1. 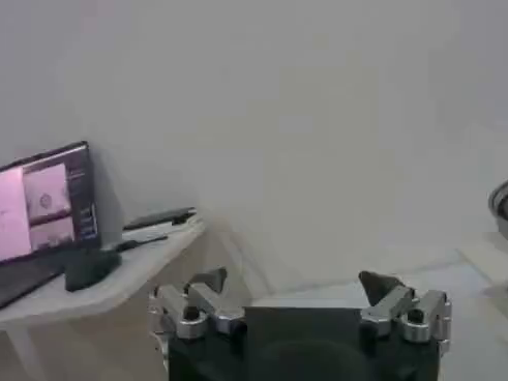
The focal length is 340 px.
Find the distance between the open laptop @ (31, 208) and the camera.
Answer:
88 centimeters or so.
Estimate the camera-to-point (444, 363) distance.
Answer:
44 centimeters or so.
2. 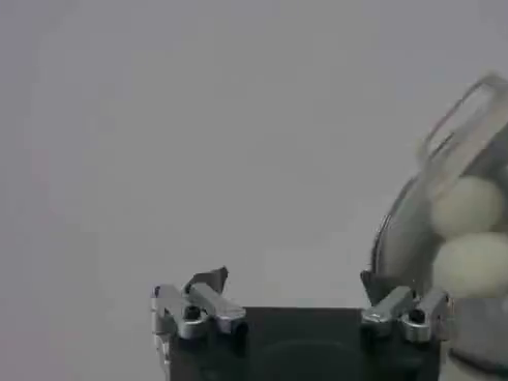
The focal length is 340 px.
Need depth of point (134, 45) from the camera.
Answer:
64 centimeters, roughly.
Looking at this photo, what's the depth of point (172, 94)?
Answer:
65 centimeters.
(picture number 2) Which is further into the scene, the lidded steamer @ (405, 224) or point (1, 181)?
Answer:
point (1, 181)
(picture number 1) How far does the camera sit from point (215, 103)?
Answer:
Approximately 74 centimeters.
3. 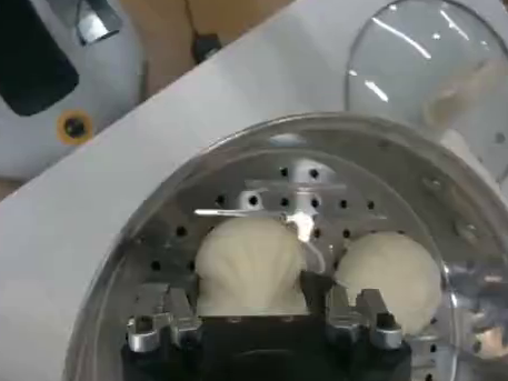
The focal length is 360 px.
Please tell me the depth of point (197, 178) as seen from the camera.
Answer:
Looks like 25 centimeters.
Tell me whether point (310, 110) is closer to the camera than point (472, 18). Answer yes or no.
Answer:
yes
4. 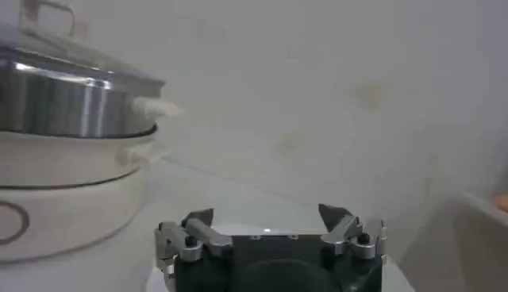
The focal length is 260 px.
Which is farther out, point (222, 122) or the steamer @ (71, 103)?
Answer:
I'd go with point (222, 122).
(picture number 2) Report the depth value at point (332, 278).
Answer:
Roughly 66 centimeters from the viewpoint.
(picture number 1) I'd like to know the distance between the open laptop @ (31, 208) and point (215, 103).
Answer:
Close to 54 centimeters.
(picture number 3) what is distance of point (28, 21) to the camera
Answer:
74 centimeters or so.
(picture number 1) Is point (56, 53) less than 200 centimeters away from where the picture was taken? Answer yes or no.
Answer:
yes
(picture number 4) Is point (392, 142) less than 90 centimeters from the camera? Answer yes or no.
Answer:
yes
